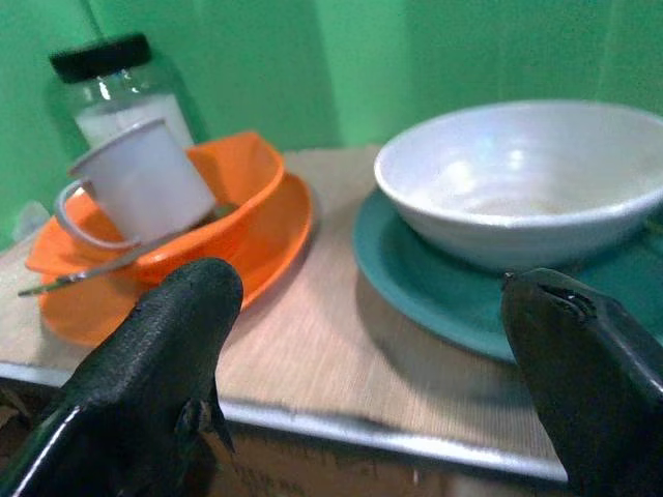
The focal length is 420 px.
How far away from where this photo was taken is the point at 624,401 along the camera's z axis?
6.1 centimetres

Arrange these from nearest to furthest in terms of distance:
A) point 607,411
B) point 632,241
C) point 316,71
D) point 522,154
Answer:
1. point 607,411
2. point 632,241
3. point 522,154
4. point 316,71

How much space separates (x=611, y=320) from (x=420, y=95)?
0.38 m

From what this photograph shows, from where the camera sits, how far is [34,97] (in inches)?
16.61

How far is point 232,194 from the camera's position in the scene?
353 millimetres

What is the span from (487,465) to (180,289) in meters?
0.15

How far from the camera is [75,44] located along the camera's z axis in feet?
1.47

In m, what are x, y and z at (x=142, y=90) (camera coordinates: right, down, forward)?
(-0.195, -0.161, 0.425)

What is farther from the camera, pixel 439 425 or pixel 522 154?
pixel 522 154

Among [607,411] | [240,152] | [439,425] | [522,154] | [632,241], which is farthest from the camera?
[240,152]

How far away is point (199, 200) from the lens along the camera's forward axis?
316mm

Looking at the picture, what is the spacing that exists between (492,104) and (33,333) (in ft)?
1.39

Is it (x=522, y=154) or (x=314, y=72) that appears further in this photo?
(x=314, y=72)

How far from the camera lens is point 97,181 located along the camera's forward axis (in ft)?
0.95

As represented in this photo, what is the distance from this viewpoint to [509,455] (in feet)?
0.55

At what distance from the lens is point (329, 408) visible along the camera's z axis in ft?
0.66

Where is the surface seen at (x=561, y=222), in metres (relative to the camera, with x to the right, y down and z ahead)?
(0.089, -0.010, 0.165)

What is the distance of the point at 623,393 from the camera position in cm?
6.1

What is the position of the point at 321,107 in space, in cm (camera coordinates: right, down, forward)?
(-1.4, -15.0, 44.7)

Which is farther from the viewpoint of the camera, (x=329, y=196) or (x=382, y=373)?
(x=329, y=196)

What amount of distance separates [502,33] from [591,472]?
1.239ft

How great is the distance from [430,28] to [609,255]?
0.25 m

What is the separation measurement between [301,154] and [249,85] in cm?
9.3
